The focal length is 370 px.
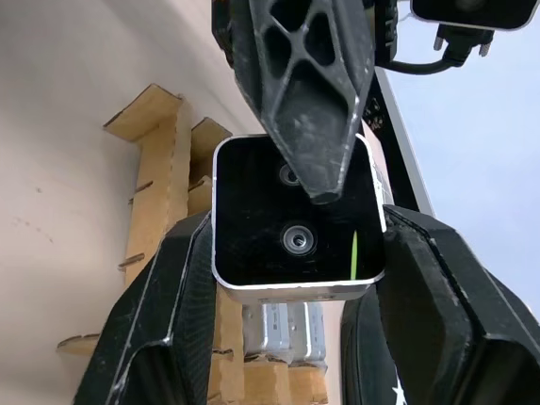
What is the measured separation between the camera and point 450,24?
158mm

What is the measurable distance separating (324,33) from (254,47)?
0.014m

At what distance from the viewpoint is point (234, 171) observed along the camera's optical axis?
0.100 m

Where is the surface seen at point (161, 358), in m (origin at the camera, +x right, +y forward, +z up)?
(-0.018, 0.060, -0.025)

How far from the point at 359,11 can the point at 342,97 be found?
0.019 m

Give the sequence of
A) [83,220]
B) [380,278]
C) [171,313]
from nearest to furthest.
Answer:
[171,313], [380,278], [83,220]

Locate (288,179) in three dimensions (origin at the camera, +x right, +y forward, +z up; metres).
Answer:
(0.005, 0.100, 0.006)

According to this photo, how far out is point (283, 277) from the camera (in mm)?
91

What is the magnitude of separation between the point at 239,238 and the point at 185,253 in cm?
2.1

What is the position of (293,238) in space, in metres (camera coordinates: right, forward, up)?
(0.006, 0.094, -0.009)

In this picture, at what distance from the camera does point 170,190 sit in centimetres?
20.3

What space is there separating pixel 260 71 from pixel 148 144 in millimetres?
181

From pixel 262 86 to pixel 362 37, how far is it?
0.072 feet

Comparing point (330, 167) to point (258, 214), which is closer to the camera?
point (330, 167)

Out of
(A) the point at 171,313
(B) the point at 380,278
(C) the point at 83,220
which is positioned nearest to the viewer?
(A) the point at 171,313

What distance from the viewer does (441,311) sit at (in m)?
0.062

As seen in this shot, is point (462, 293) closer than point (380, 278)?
Yes

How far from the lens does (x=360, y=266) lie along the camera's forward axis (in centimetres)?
9.0

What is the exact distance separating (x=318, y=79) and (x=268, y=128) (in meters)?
0.013

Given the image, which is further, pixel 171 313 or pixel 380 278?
pixel 380 278

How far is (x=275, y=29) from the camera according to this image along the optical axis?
7.1 cm

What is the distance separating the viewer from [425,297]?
6.6 cm

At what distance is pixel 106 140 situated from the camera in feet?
0.754
